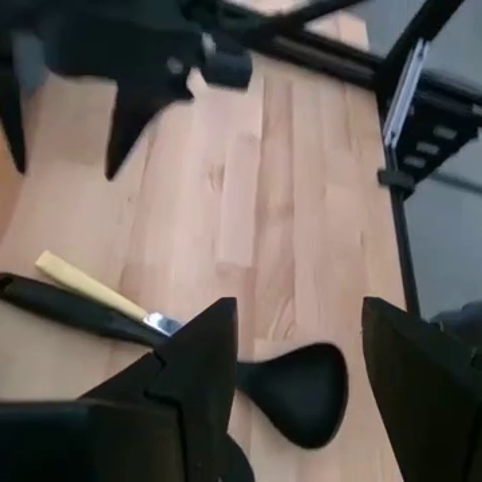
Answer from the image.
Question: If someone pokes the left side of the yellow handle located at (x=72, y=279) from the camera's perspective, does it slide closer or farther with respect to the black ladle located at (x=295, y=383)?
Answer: closer

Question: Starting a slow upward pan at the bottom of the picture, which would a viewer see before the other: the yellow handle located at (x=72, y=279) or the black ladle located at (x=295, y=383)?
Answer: the black ladle

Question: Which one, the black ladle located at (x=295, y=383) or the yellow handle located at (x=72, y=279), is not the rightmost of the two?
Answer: the yellow handle

